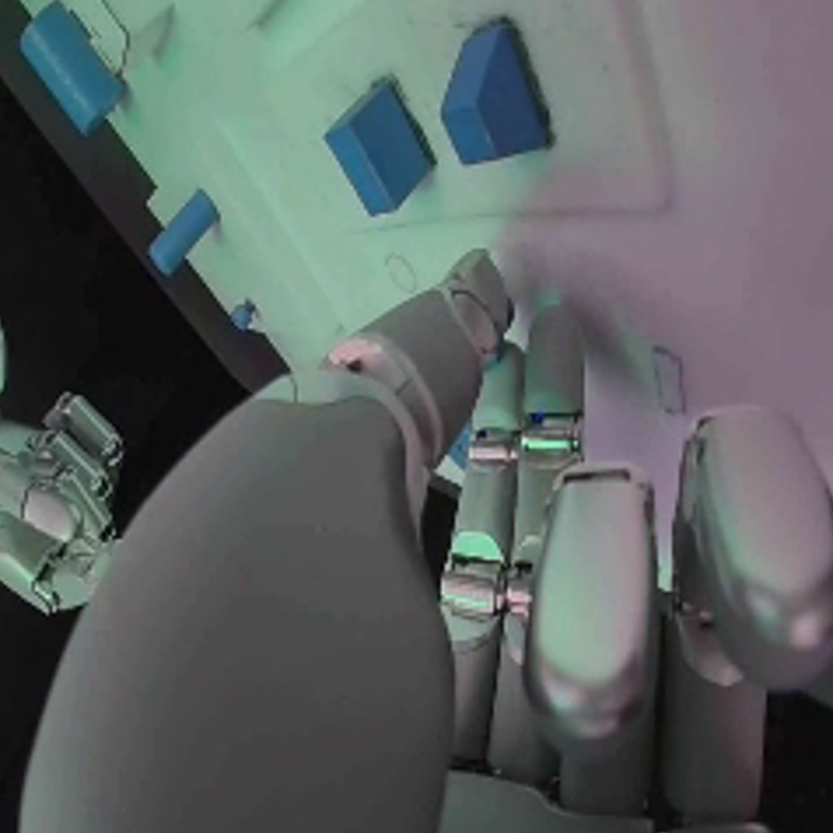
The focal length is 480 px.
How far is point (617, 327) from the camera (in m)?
0.12
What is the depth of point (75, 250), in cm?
61.3
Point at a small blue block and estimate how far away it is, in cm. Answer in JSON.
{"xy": [376, 141], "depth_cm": 10.0}
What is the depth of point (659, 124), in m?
0.07
